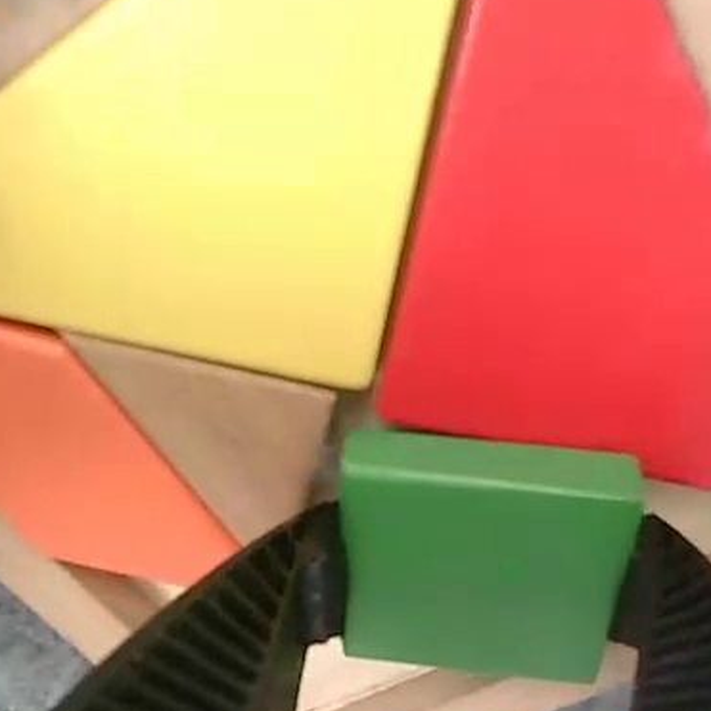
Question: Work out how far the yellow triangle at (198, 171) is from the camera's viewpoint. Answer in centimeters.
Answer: About 9.8 cm

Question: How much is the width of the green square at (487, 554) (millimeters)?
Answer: About 35 mm

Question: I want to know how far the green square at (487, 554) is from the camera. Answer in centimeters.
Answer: About 10.9 cm

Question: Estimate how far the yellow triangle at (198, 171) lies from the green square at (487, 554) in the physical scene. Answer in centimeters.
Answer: About 5.7 cm

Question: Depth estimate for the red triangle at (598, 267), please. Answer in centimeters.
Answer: About 9.9 cm

